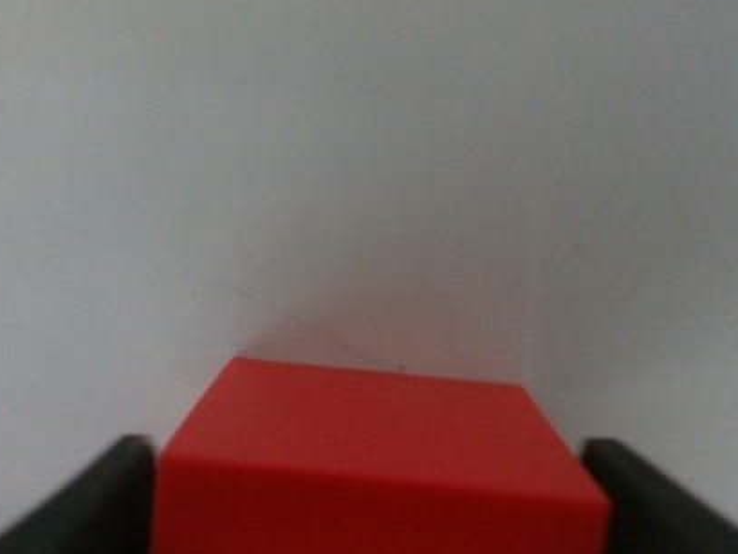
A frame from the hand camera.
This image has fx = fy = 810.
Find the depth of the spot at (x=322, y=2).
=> I'd say 5.2 inches.
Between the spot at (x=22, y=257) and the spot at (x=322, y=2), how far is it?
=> Best guess: 2.6 inches.
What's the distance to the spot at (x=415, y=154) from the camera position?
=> It's about 5.3 inches away.
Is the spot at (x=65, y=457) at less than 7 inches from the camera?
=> Yes.
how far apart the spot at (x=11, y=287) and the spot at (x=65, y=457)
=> They're about 1.2 inches apart.
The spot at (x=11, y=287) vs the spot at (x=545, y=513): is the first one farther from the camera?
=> Yes.
